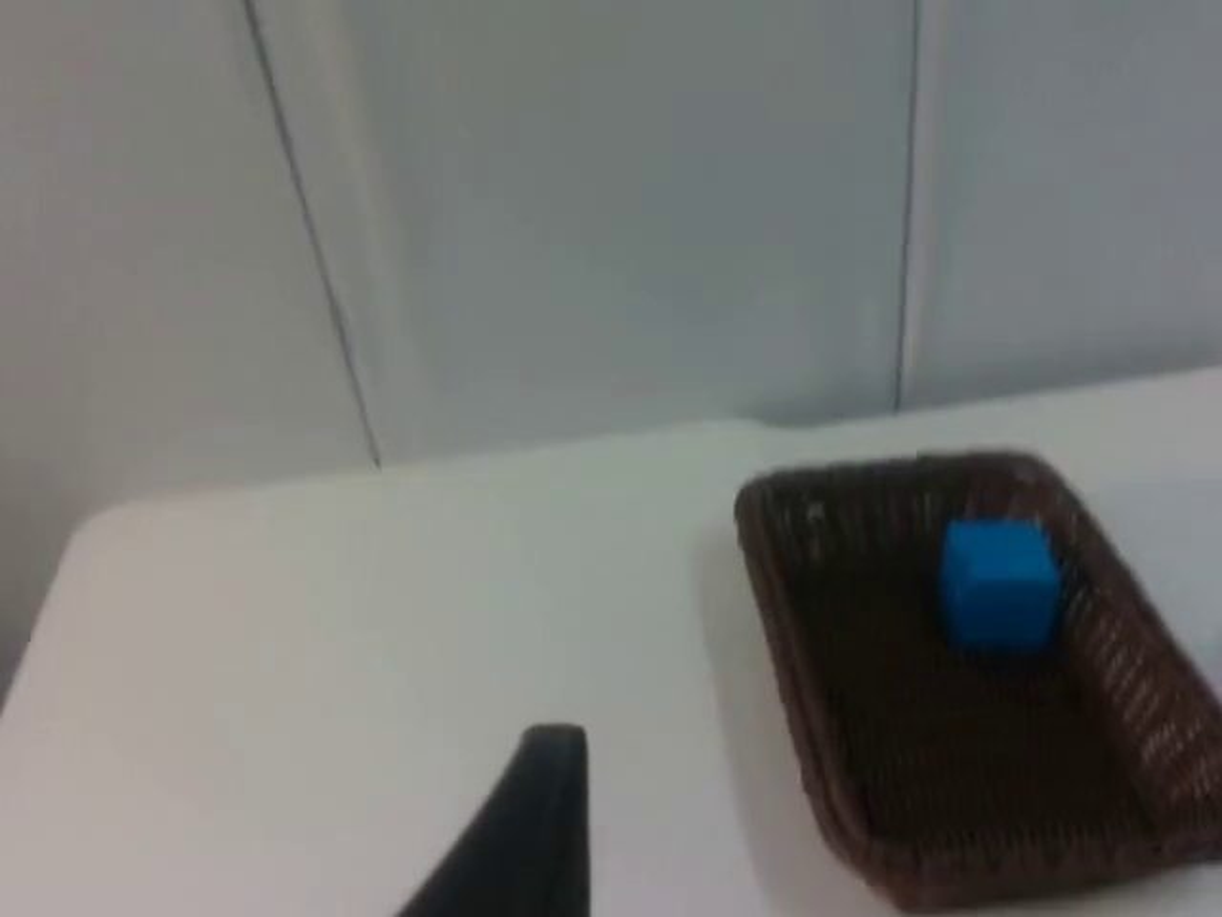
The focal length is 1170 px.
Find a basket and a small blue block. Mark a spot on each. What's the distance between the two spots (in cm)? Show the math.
Basket: at (969, 778), depth ≈ 57.8 cm
Small blue block: at (999, 583), depth ≈ 61.3 cm
Gap across the image ≈ 9.6 cm
Depth gap = 61.3 - 57.8 = 3.5 cm
Total distance = √(gap across the image² + depth gap²) = √(9.6² + 3.5²) = 10.2 cm
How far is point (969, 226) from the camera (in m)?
0.822
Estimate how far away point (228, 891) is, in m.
0.573
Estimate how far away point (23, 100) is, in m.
0.678
